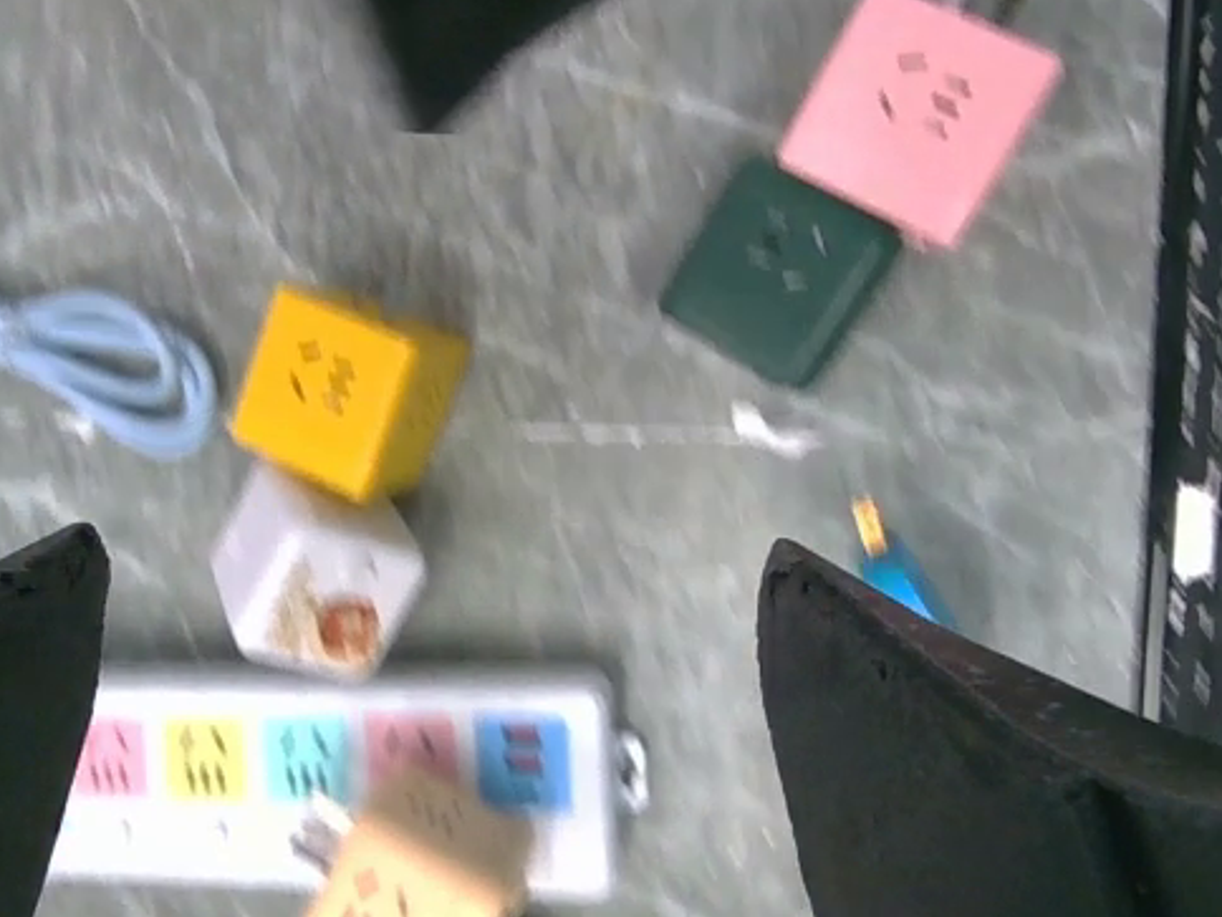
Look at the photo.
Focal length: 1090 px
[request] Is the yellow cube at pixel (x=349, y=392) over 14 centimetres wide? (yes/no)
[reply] no
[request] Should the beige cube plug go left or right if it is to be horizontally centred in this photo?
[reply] right
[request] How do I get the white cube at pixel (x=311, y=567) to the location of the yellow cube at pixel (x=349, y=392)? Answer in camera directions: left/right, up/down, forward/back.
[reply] right 1.3 centimetres, up 6.0 centimetres, forward 0.3 centimetres
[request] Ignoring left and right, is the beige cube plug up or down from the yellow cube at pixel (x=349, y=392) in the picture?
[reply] down
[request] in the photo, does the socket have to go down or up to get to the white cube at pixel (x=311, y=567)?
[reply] up
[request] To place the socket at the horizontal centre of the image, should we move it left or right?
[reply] right
